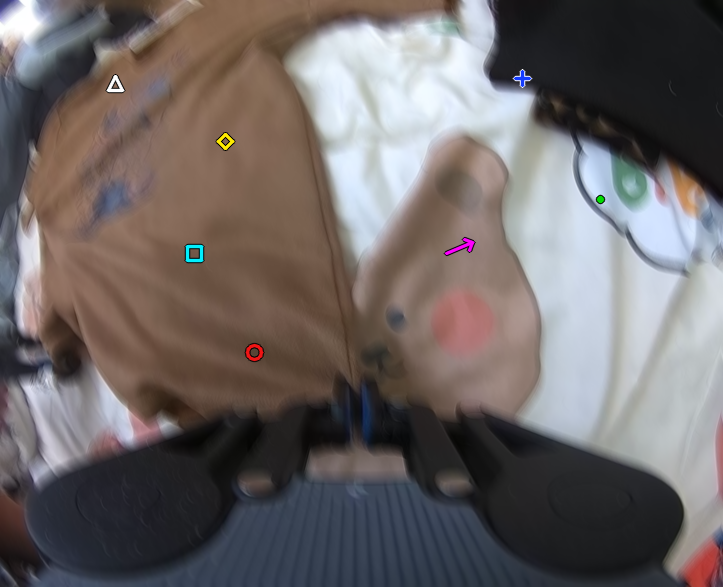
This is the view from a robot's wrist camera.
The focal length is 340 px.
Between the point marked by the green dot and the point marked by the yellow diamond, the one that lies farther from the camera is the point marked by the yellow diamond.
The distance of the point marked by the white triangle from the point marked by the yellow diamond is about 0.423 m.
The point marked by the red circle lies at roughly 0.179 m from the camera.
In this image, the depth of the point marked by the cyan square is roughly 0.211 m.
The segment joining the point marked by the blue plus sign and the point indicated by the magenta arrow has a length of 0.115 m.
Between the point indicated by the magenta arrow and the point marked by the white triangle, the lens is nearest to the point indicated by the magenta arrow.
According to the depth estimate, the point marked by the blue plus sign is 0.156 m from the camera.
